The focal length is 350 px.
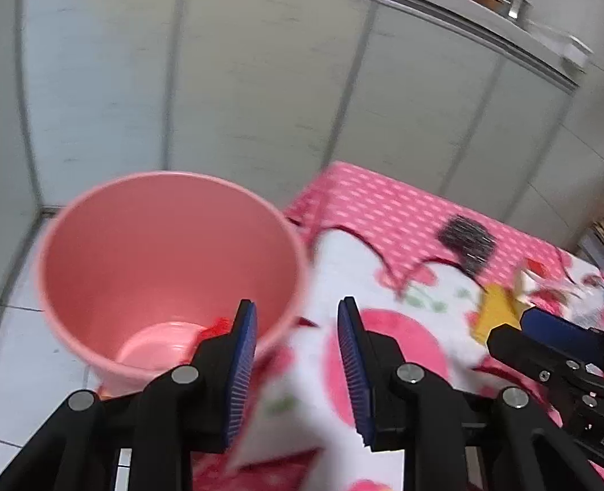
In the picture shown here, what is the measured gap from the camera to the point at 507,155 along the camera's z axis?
0.953 metres

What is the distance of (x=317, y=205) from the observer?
0.411 m

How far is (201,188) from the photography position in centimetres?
34.3

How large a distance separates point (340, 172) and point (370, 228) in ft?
0.294

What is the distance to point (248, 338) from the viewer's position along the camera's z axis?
0.106 meters

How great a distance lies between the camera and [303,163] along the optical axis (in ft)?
2.828

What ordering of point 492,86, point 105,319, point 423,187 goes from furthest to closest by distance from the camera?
point 423,187 > point 492,86 > point 105,319

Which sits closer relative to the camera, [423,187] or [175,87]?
[175,87]

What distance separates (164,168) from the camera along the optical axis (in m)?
0.794

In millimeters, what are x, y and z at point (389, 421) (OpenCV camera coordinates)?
(19, 40, 70)

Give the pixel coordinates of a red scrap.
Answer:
[217,325]

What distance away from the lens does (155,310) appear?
424 millimetres

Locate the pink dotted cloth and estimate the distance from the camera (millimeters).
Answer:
(393, 205), 392 millimeters

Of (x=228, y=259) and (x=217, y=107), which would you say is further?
(x=217, y=107)

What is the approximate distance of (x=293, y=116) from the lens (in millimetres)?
764

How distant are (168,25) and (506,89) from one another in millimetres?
871

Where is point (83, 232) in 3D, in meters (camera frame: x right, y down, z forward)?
(-0.203, -0.009, 0.283)

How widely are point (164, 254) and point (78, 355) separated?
0.684ft

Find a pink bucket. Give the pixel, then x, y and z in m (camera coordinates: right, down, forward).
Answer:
(166,266), at (-0.158, 0.026, 0.389)

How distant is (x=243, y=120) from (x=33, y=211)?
624mm
